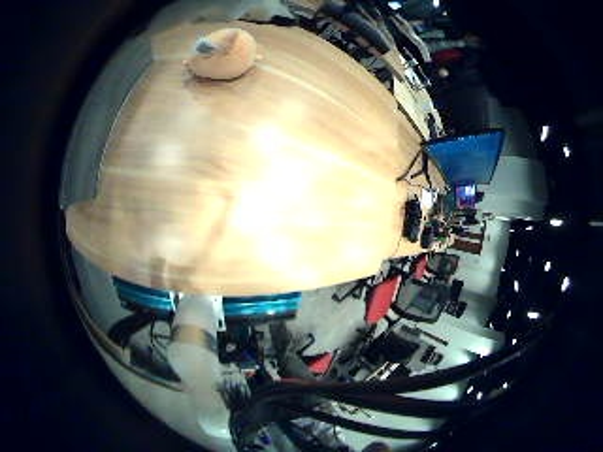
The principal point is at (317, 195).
- Is the red chair at 385,302 farther from the camera than point 383,213, or is it the other way around?
A) point 383,213
B) the red chair at 385,302
- B) the red chair at 385,302
- Is point 321,306 farther from the camera than point 391,274, or is it the other way around?
A) point 391,274
B) point 321,306
- B) point 321,306
- Is point 398,108 farther from the camera than point 193,161, or is it the other way around?
A) point 193,161
B) point 398,108
- B) point 398,108
- Is point 396,193 farther from the camera than point 264,234, or is it the other way around?
A) point 264,234
B) point 396,193
- B) point 396,193
